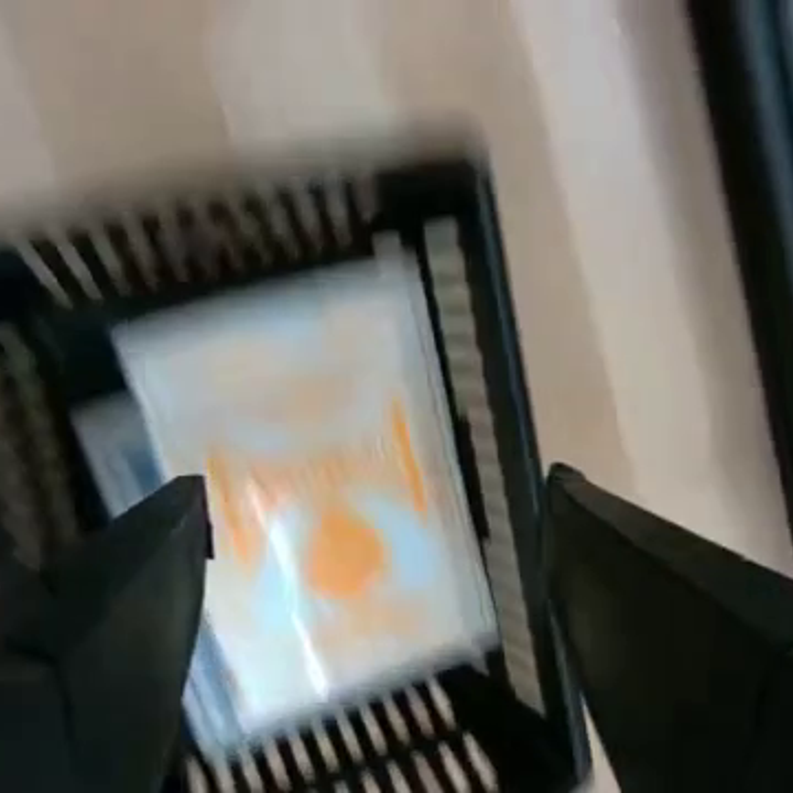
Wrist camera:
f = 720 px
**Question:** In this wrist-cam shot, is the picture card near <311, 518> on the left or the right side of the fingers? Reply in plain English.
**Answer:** Pretty sure it's left.

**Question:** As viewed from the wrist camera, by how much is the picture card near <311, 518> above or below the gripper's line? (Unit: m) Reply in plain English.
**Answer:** I'd say 0.030 m down.

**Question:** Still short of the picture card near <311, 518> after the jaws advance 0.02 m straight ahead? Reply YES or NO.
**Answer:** YES.

